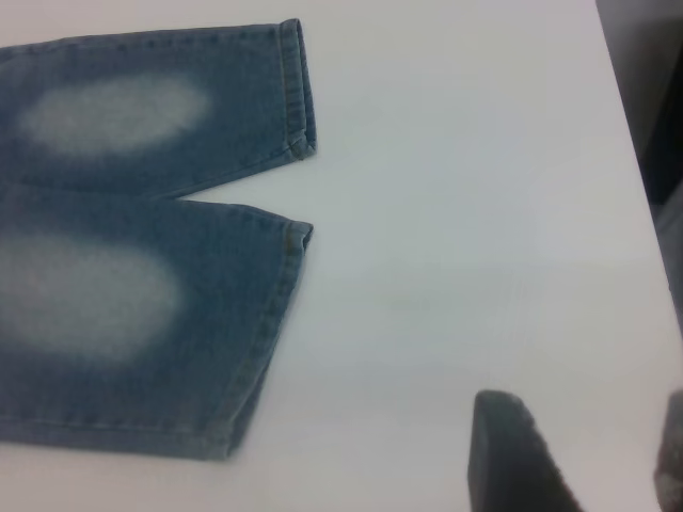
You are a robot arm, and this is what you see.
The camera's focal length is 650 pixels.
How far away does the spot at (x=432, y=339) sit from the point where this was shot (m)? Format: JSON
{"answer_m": 0.45}
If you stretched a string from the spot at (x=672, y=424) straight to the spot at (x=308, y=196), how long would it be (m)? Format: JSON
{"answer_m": 0.30}
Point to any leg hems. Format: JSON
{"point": [294, 96]}
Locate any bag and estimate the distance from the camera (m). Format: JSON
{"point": null, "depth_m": null}
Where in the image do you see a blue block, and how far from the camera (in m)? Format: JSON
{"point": null, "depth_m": null}
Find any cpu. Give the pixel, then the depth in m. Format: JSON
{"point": null, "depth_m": null}
